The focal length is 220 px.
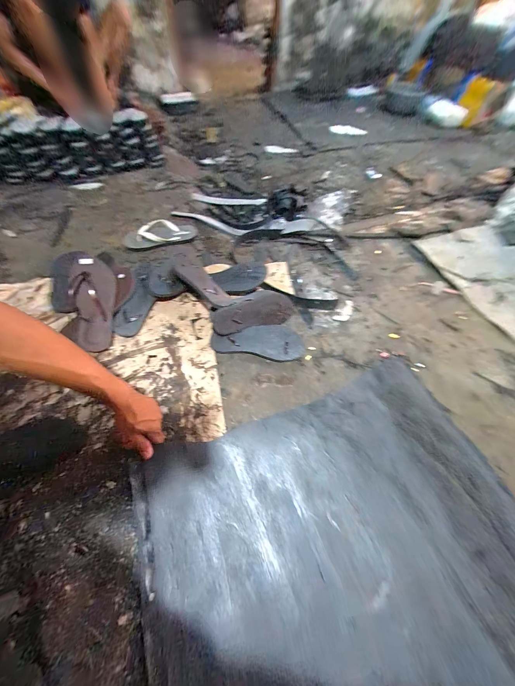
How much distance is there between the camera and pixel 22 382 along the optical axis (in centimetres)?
54.4

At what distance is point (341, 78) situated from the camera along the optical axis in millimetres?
1576

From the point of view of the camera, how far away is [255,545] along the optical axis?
1.333 feet

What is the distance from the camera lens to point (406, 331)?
2.187ft

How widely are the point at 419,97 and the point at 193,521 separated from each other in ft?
9.09

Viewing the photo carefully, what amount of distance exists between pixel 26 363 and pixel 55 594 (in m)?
0.39

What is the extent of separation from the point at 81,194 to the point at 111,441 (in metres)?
1.06

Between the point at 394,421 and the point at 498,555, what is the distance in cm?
27.0

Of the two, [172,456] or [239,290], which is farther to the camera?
[239,290]

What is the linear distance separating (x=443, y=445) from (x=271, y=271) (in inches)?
25.76

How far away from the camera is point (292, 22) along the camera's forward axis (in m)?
1.25

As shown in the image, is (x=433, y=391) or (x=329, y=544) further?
(x=433, y=391)

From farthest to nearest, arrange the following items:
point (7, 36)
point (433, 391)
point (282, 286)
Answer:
point (7, 36) → point (282, 286) → point (433, 391)

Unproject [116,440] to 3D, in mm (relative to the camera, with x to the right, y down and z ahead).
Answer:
(-305, 212, 484)

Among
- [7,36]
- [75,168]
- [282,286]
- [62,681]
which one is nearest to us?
[62,681]

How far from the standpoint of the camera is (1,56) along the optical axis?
55.34 inches

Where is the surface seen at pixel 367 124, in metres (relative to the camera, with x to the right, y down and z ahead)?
(0.882, -1.748, 1.786)

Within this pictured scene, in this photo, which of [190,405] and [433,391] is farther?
[433,391]

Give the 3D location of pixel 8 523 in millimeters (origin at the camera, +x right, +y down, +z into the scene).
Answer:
(-447, 324, 401)

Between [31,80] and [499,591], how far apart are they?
3.07m

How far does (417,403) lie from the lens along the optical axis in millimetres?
552

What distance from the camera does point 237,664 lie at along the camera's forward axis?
332 mm

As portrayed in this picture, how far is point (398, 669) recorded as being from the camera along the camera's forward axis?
0.34 metres
